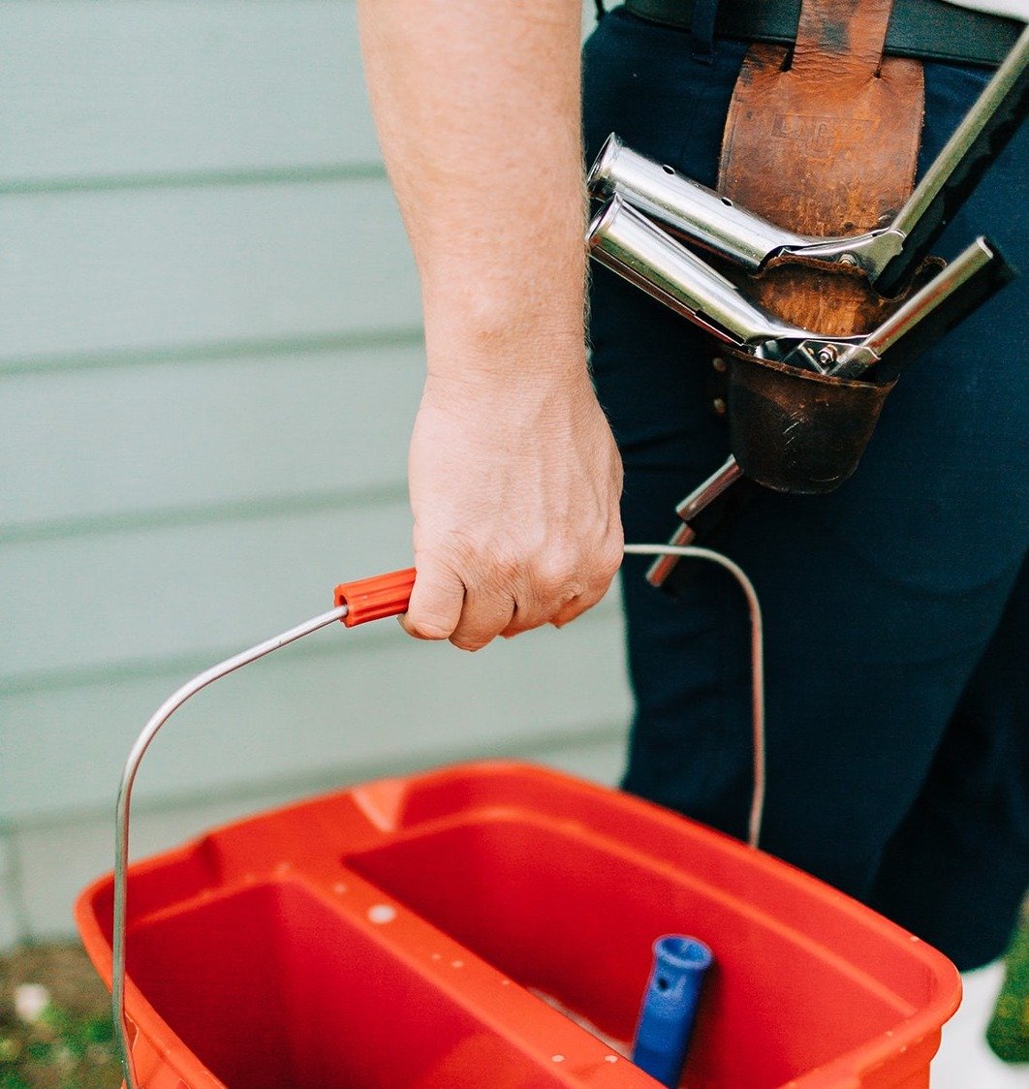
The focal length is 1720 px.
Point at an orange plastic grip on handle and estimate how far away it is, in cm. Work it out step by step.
Position in the image: (376, 596)
Edge pixels: (337, 606), (414, 582)
Apparent span = √((414 − 337)² + (606 − 582)²) = 81 px
Actual span ≈ 3.6 cm
Distance = focal length × actual span ÷ apparent span = 1720 × 3.6 ÷ 81 = 76.4 cm
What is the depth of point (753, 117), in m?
0.82
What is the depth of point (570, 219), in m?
0.75
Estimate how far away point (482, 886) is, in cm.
104.0
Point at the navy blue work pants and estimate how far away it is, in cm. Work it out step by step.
Position in the image: (833, 559)
Edge pixels: (715, 43), (957, 964)
Apparent span = √((957 − 715)² + (964 − 43)²) = 952 px
Actual span ≈ 50.3 cm
Distance = focal length × actual span ÷ apparent span = 1720 × 50.3 ÷ 952 = 90.9 cm
